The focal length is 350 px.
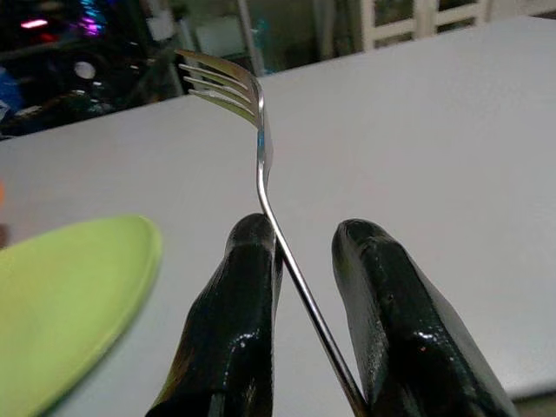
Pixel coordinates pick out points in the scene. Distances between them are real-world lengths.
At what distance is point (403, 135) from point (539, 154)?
12.6cm

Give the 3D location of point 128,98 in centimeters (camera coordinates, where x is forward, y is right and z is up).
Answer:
(94.6, -40.5, 28.6)

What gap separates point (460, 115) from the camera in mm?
398

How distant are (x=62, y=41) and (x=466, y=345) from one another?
4.059 ft

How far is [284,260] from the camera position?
10.1 cm

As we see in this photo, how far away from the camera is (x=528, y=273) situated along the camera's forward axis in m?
0.212

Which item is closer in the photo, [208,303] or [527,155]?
[208,303]

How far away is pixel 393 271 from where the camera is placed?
0.069m

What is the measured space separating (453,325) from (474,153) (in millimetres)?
318

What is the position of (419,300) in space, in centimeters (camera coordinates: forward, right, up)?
(6.3, 2.5, -1.7)

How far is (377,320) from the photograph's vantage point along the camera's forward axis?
0.211ft

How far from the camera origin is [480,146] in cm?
33.8

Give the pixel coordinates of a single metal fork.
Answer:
(261,156)

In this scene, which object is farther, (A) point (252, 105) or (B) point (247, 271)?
(A) point (252, 105)

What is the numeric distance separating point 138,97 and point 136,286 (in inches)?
33.99

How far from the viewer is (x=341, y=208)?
30.4 centimetres

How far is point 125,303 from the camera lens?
0.247 m

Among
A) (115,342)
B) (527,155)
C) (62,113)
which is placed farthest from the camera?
(62,113)
